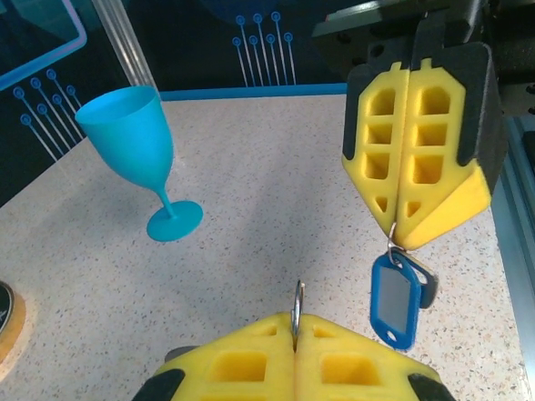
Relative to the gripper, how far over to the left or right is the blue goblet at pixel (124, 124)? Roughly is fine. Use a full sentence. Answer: In the left-right direction, the blue goblet at pixel (124, 124) is displaced from the claw by 0.16 metres left.
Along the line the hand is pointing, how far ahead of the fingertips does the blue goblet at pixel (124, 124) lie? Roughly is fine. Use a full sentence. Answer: Counting only the direction the gripper points, the blue goblet at pixel (124, 124) is ahead of the jaw tips by 0.26 metres.
